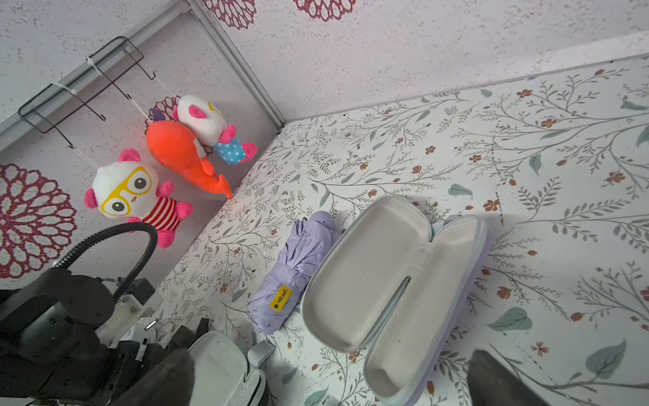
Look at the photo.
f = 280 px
how far is the spot at (400, 301) from the spot at (512, 376) in real life
[a] 232 millimeters [b] 353 millimeters [c] 153 millimeters [d] 535 millimeters
[a] 232 millimeters
When you look at this photo, can you tell me which of the two, the spot at (443, 134) or the spot at (24, 265), is positioned farther away from the camera that took it?
[a] the spot at (24, 265) [b] the spot at (443, 134)
[a] the spot at (24, 265)
How far back from the lens is the spot at (437, 364)?
[a] 380 millimeters [b] 253 millimeters [c] 169 millimeters [d] 113 millimeters
[b] 253 millimeters
Give me the range from the camera to the spot at (623, 245).
[a] 474 millimeters [b] 56 millimeters [c] 233 millimeters [d] 115 millimeters
[c] 233 millimeters
Give the depth of the spot at (400, 301) relative to the camera.
[a] 302 millimeters [b] 71 millimeters [c] 146 millimeters
[a] 302 millimeters
Where along the depth axis is the spot at (479, 35), counting from the camera?
[a] 455 millimeters [b] 284 millimeters
[a] 455 millimeters
